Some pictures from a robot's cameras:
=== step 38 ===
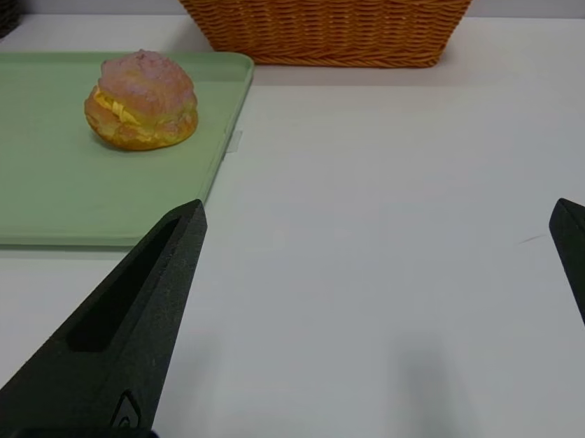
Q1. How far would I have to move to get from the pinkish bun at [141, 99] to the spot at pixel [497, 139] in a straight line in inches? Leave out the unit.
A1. 10.5

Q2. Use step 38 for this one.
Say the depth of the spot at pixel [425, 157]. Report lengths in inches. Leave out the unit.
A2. 12.9

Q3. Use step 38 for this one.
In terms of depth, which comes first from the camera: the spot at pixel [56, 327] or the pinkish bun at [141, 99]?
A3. spot at pixel [56, 327]

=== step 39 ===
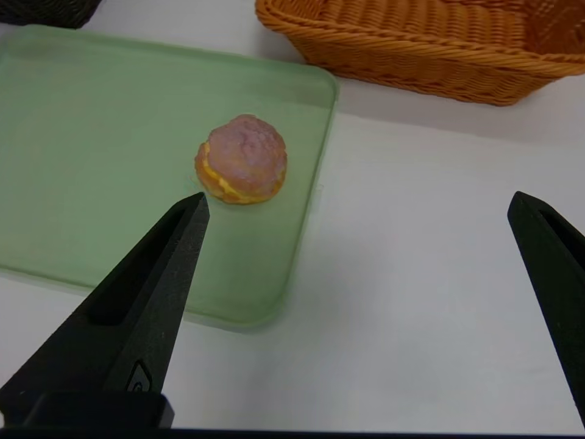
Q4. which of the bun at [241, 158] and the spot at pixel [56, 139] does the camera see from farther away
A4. spot at pixel [56, 139]

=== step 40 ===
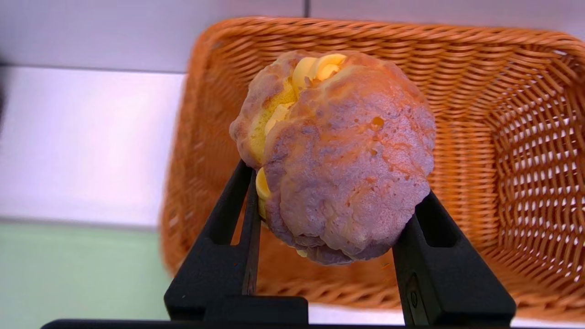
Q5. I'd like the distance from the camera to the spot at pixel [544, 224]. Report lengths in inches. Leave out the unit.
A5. 8.9

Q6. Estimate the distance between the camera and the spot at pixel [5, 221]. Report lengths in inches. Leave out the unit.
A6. 11.0

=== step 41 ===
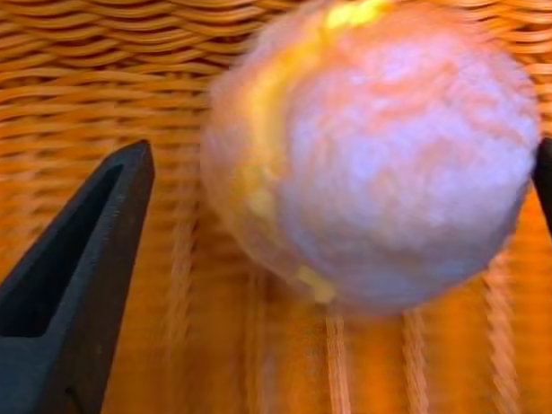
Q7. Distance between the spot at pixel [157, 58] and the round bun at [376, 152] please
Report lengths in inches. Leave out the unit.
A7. 3.9

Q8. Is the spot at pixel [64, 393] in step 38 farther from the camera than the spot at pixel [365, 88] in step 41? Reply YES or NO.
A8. NO

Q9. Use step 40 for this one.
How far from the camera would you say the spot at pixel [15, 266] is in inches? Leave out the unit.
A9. 10.7

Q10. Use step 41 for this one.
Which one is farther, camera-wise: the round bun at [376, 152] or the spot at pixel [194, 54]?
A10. spot at pixel [194, 54]

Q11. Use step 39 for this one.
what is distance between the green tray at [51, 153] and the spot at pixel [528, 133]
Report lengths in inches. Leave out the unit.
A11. 18.4

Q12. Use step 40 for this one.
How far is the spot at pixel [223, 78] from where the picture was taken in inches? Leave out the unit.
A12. 9.8

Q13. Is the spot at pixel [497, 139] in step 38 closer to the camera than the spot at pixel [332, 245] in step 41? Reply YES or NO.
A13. NO

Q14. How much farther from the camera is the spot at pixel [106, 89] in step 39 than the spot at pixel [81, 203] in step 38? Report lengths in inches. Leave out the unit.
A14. 4.8

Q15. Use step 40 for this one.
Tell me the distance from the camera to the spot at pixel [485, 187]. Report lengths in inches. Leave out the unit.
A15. 10.8

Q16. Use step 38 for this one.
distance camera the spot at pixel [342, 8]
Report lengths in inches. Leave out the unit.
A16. 15.7

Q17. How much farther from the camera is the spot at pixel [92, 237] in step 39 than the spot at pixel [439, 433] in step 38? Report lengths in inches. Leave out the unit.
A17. 7.3

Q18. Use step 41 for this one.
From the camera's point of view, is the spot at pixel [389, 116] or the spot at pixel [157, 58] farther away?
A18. spot at pixel [157, 58]

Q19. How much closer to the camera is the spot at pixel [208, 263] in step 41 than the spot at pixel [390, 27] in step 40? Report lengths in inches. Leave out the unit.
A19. 1.6

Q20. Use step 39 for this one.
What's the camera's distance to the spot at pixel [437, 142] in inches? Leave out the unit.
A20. 14.7

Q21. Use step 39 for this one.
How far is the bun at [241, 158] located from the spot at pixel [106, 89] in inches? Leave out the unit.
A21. 8.2

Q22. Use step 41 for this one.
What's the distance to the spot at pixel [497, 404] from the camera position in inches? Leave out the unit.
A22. 6.9

